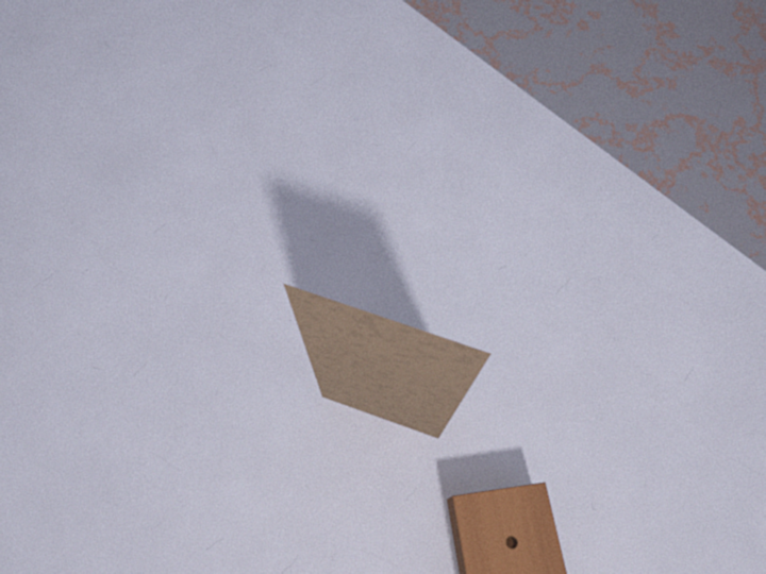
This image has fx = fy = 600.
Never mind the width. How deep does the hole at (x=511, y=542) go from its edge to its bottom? 0.4 inches
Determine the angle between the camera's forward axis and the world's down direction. 23 deg
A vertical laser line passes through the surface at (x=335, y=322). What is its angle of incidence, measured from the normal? 90 deg
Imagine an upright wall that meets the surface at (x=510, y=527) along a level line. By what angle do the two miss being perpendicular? 0 deg
